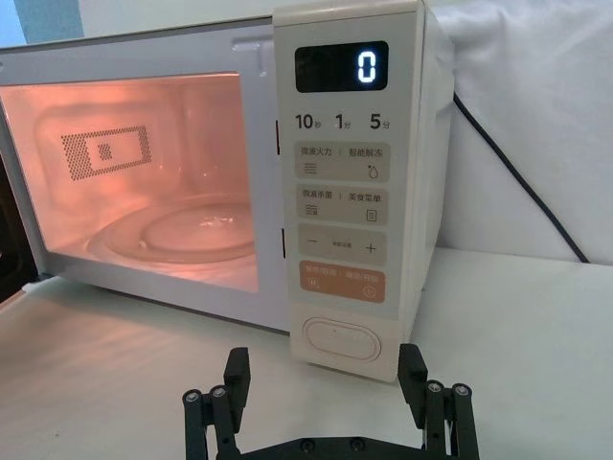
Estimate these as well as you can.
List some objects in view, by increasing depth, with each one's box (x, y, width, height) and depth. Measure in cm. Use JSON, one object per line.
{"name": "white microwave oven", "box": [0, 0, 453, 380], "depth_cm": 23.7}
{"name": "white cloth", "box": [434, 0, 179, 264], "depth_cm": 40.4}
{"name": "black power cord", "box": [453, 92, 136, 172], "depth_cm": 45.3}

